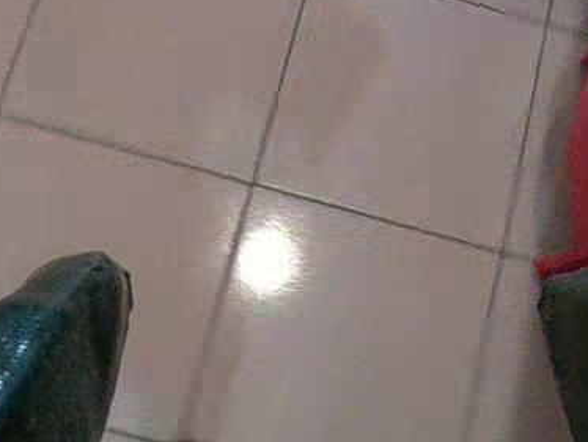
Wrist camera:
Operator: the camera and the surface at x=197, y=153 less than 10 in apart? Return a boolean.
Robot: False
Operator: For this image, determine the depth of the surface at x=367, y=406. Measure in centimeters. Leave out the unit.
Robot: 68.2
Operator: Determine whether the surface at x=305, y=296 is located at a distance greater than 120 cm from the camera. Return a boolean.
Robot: False
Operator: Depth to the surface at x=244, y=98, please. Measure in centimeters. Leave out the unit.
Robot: 74.6
